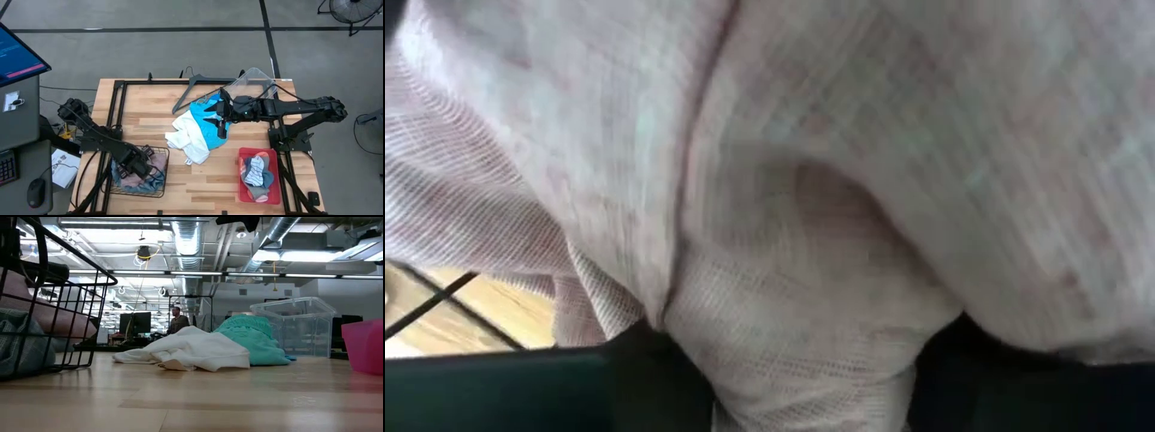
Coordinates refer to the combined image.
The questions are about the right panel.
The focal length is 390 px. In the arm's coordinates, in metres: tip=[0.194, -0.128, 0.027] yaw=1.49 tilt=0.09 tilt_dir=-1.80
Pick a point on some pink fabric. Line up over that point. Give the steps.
Pink fabric: at (794, 216)
Where the gripper would land: (808, 287)
Gap right in the picture ≈ -0.002 m
Gap up in the picture ≈ 0.035 m
Picture right, in the arm's axes = (cos(yaw), sin(yaw)) = (cos(1.49), sin(1.49)) = (0.081, 0.997)
Picture up, in the arm's axes = (-sin(yaw), cos(yaw)) = (-0.997, 0.081)
Move = gap right × picture right + gap up × picture up = -0.002 × (0.081, 0.997) + 0.035 × (-0.997, 0.081) = (-0.035, 0.001) m
New position = tip + move = (0.194, -0.128) + (-0.035, 0.001) = (0.159, -0.127) m
Length of the move = √((-0.035)² + 0.001²) = 0.035 m
Already lined up (within 0.02 m)? 0.035 ≥ 0.02, so no
